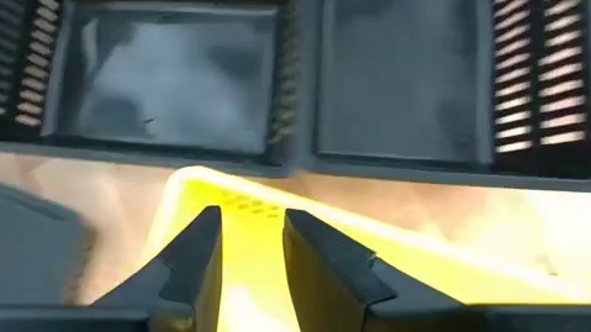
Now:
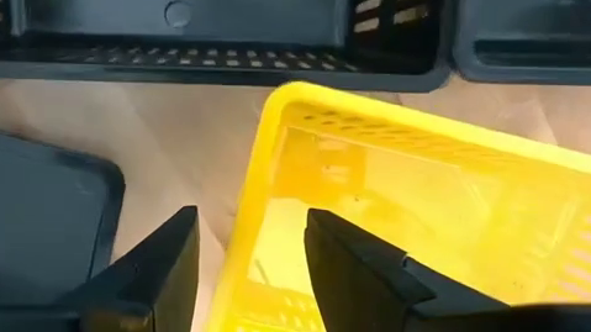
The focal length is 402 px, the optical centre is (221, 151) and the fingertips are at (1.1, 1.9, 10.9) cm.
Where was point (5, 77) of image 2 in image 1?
[35, 154]
